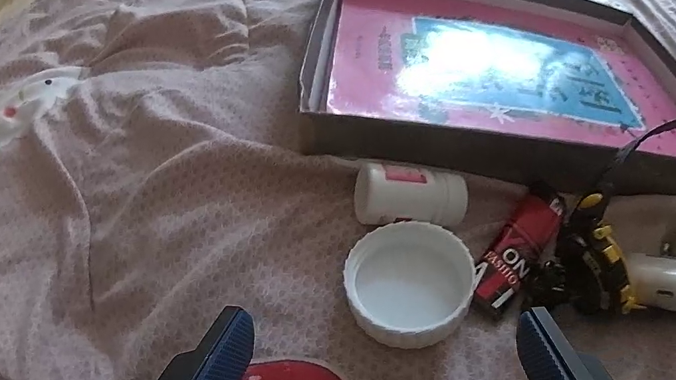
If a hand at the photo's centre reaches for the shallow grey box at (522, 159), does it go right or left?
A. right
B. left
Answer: A.
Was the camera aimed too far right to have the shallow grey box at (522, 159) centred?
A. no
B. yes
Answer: A.
